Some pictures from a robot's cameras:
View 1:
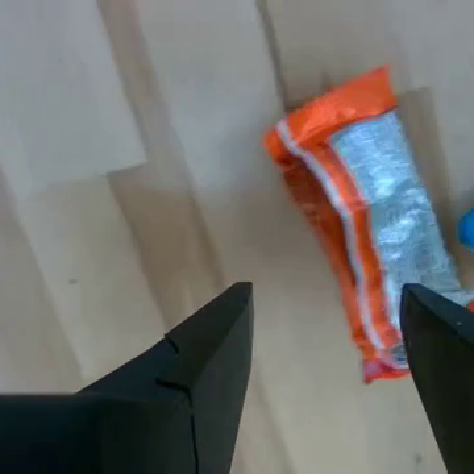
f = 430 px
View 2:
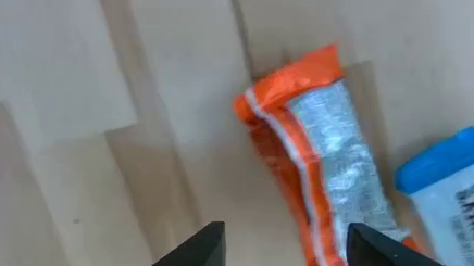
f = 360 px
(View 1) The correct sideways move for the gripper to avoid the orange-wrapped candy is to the left.
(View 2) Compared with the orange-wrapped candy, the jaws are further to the left in the image.
